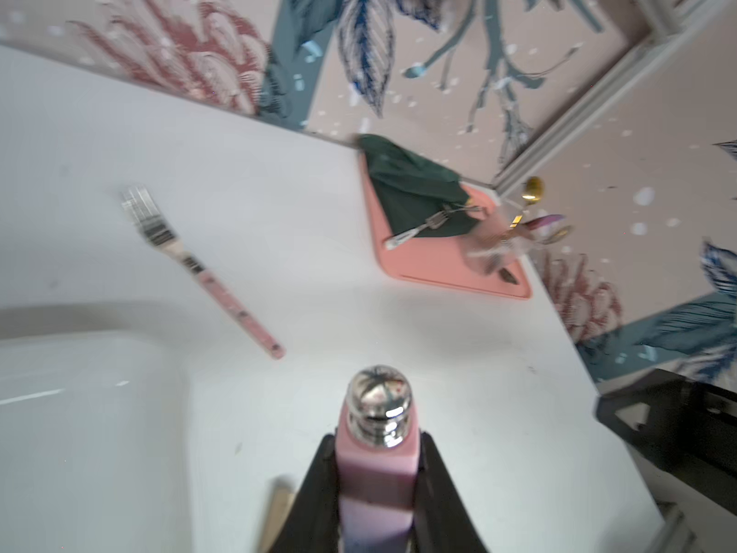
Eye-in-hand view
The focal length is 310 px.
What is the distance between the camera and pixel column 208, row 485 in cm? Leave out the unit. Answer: 25.4
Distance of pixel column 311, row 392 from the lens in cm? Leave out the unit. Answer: 33.0
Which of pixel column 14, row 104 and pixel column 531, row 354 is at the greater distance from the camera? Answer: pixel column 531, row 354
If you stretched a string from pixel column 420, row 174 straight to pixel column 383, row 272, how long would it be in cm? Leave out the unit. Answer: 25.1
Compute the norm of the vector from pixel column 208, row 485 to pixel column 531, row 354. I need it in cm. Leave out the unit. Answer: 52.7
